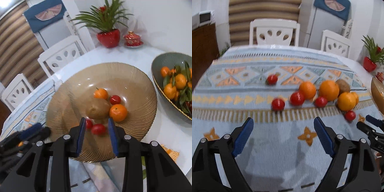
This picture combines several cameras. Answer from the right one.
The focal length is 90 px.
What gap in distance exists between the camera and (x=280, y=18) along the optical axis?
3.873ft

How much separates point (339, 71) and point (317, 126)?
0.366 m

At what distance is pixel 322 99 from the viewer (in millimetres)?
212

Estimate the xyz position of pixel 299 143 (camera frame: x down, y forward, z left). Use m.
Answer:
(0.092, 0.159, -0.023)

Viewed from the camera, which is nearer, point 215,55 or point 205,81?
point 205,81

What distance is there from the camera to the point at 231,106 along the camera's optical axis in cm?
18.0

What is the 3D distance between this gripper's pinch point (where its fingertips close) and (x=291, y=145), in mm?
66

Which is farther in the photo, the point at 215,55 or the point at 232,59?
the point at 215,55

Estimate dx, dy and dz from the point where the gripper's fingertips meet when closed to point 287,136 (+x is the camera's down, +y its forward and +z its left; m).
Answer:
(0.045, 0.035, -0.007)

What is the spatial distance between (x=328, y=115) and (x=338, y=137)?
153mm

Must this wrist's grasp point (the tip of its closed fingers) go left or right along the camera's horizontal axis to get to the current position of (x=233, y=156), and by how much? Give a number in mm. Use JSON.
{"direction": "left", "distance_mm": 35}

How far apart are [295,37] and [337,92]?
581mm

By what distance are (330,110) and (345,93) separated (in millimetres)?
64

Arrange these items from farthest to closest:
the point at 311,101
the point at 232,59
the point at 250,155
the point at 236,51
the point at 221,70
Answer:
the point at 236,51, the point at 232,59, the point at 221,70, the point at 311,101, the point at 250,155

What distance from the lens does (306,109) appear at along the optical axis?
21.3 cm

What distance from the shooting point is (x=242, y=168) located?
0.348ft

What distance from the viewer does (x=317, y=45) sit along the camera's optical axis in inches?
42.44

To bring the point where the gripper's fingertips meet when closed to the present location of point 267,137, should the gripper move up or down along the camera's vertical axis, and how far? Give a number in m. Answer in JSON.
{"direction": "down", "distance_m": 0.045}

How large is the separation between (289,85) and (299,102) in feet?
0.248

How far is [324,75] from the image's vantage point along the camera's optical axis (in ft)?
1.052

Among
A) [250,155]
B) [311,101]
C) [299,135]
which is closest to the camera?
[250,155]

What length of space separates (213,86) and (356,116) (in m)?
0.447

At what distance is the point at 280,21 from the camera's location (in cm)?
49.0

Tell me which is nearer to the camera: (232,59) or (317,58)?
(232,59)

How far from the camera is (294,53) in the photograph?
1.383 ft

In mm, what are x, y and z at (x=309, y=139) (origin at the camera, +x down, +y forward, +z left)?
(88, 166, -45)

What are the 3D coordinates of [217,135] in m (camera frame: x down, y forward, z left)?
(0.082, 0.129, 0.141)
